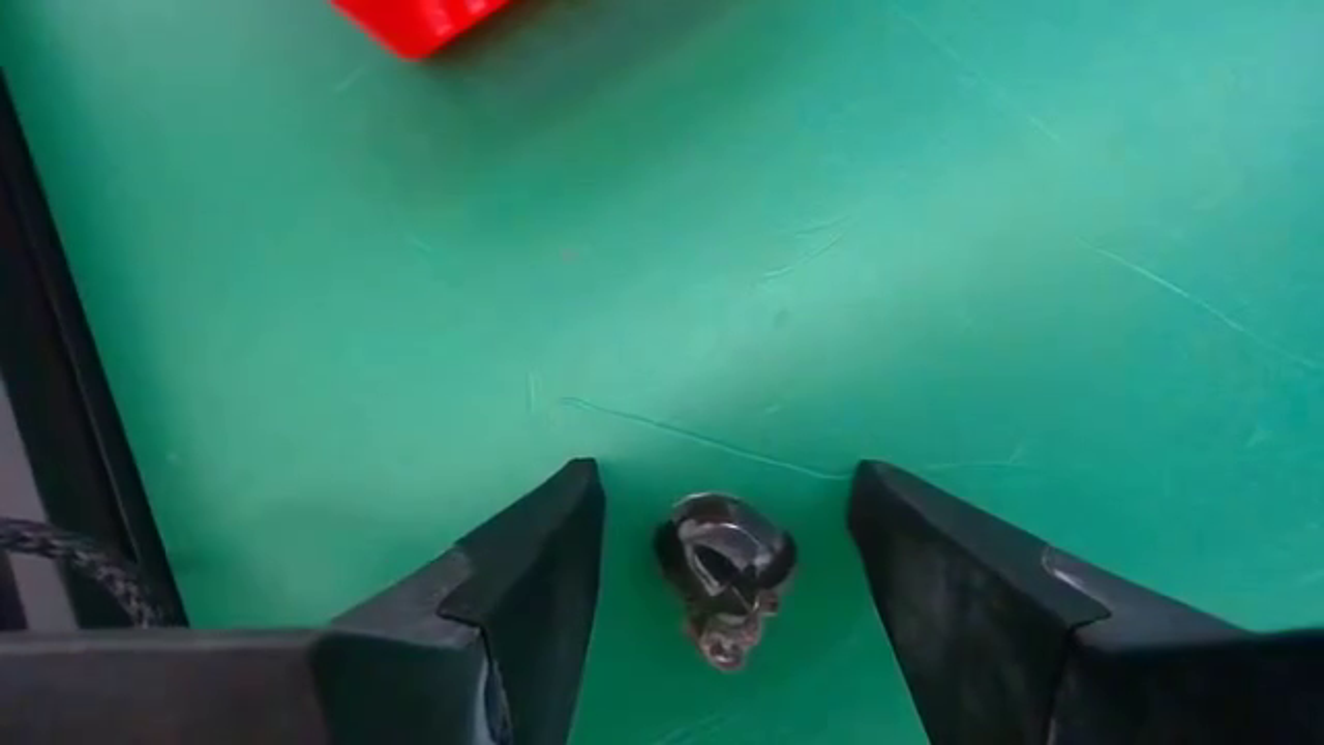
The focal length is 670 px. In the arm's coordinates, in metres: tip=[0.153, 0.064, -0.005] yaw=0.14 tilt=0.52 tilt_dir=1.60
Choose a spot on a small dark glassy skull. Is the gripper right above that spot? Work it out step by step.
Small dark glassy skull: pixel (723, 570)
Spot straight below the gripper: (730, 495)
Gap right in the picture: about -0.003 m
Gap up in the picture: about -0.012 m
Picture right, in the arm's axes = (cos(yaw), sin(yaw)) = (cos(0.14), sin(0.14)) = (0.990, 0.140)
Picture up, in the arm's axes = (-sin(yaw), cos(yaw)) = (-0.140, 0.990)
Move = gap right * picture right + gap up * picture up = -0.003 * (0.990, 0.140) + (-0.012) * (-0.140, 0.990) = (-0.001, -0.012) m
Target = tip + move = (0.153, 0.064) + (-0.001, -0.012) = (0.152, 0.052) m
Distance to move = sqrt((-0.001)^2 + (-0.012)^2) = 0.012 m
Lined up (within 0.02 m)? 0.012 < 0.02, so yes
